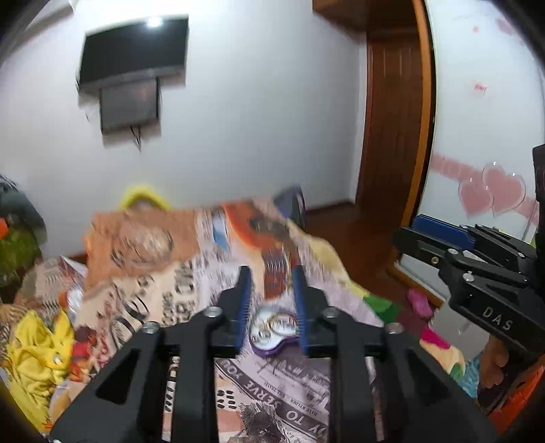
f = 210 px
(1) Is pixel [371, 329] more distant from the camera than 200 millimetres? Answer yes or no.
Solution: no
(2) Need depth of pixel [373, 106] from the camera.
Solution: That's 168.2 centimetres.
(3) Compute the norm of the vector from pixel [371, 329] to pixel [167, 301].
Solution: Around 40.5 centimetres, point to point.
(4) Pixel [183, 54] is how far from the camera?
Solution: About 89.8 centimetres.
